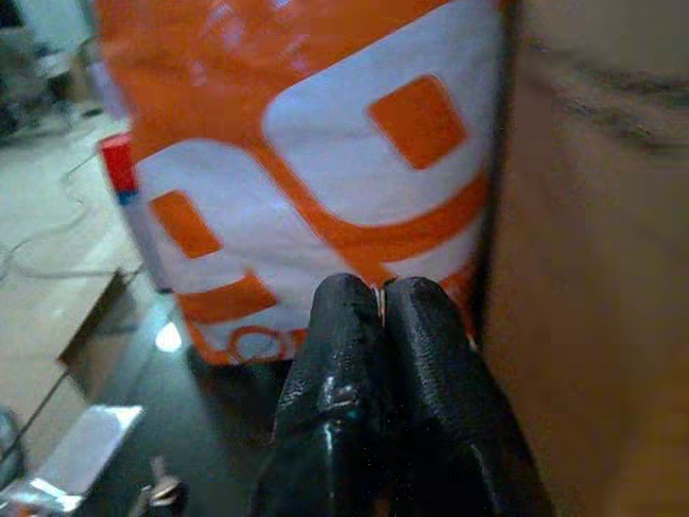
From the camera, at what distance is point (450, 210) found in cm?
32.6

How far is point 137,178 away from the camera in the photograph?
36.0 centimetres

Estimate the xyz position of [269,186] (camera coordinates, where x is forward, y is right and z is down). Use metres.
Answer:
(0.322, -0.055, -0.049)

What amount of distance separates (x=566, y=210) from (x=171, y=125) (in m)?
0.27

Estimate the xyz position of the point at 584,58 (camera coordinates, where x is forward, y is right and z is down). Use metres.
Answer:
(0.177, 0.098, -0.079)

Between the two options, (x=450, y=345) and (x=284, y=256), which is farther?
(x=284, y=256)

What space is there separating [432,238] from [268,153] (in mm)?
138

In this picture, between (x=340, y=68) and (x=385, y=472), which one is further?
(x=340, y=68)

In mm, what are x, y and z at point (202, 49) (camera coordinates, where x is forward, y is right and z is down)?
(288, -94, -136)

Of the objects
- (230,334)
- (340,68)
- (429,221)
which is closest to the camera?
(340,68)

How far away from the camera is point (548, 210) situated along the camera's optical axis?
0.23 m

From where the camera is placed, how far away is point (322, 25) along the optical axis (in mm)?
263

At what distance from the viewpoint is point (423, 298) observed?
0.262 feet

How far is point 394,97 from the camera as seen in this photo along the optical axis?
11.03 inches

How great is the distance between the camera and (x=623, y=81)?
15.1 cm

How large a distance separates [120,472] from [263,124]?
31.9 centimetres

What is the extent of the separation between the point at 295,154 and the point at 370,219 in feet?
0.24

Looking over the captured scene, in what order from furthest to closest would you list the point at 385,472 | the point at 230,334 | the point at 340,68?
the point at 230,334 → the point at 340,68 → the point at 385,472

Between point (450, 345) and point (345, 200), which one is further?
point (345, 200)

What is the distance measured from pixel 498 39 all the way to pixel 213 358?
370 millimetres

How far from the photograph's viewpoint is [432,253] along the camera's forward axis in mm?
344

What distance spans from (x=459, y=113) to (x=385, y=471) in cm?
27.4

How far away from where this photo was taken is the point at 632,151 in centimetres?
15.1
